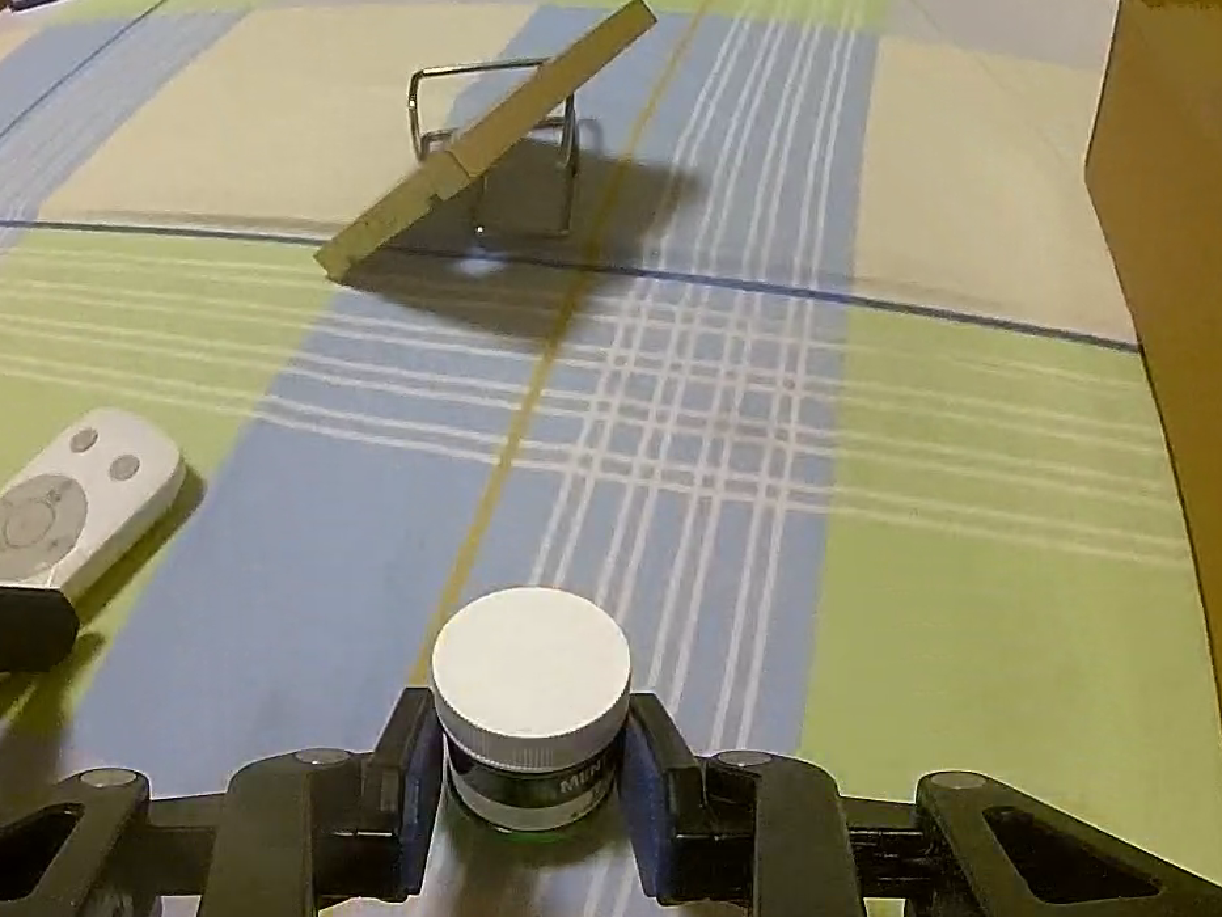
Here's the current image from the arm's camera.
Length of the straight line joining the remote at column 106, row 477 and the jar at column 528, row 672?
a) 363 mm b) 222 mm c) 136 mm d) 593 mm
c
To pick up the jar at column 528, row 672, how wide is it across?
24 mm.
